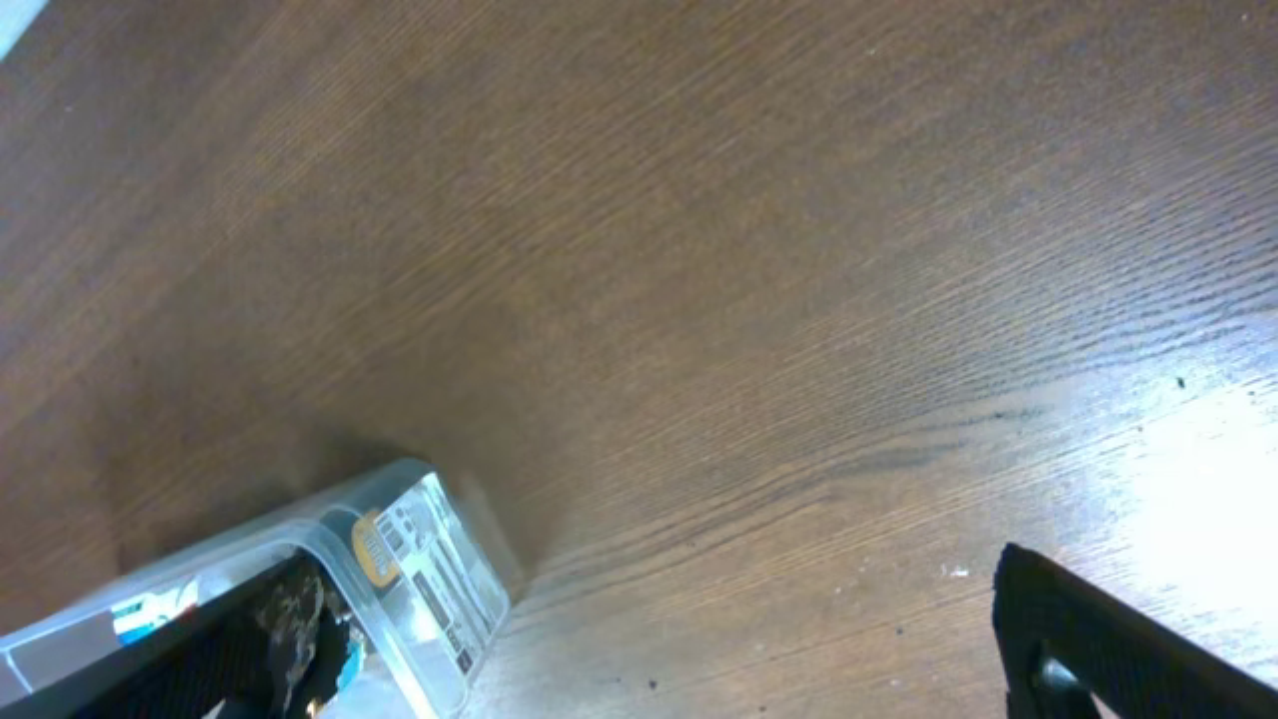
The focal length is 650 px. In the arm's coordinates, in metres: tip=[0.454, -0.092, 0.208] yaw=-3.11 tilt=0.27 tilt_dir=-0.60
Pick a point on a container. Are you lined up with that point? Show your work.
Container: at (380, 528)
Where the gripper would land: (740, 313)
Error right in the image ≈ -0.152 m
Error up in the image ≈ -0.092 m
Image right, in the arm's axes = (cos(yaw), sin(yaw)) = (cos(-3.11), sin(-3.11)) = (-1.000, -0.032)
Image up, in the arm's axes = (-sin(yaw), cos(yaw)) = (0.032, -1.000)
Move = error right × image right + error up × image up = -0.152 × (-1.000, -0.032) + (-0.092) × (0.032, -1.000) = (0.149, 0.097) m
Target = tip + move = (0.454, -0.092) + (0.149, 0.097) = (0.603, 0.005) m
Distance to move = √(0.149² + 0.097²) = 0.178 m
Lined up (within 0.02 m)? 0.178 ≥ 0.02, so no
